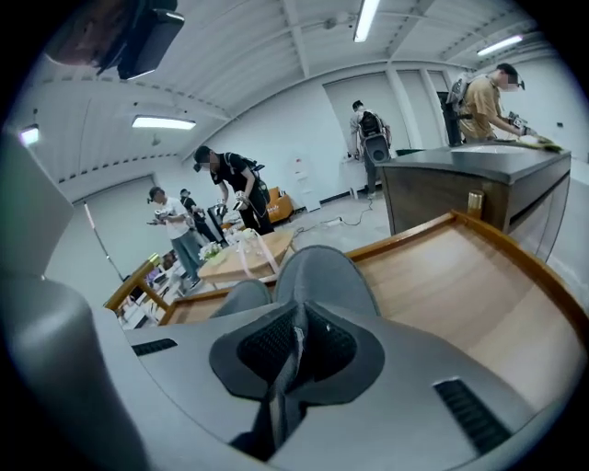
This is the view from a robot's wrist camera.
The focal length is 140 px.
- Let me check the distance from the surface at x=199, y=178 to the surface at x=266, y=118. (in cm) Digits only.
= 236.7
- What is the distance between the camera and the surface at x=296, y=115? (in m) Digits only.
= 2.321
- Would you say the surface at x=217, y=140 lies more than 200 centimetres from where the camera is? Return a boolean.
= true
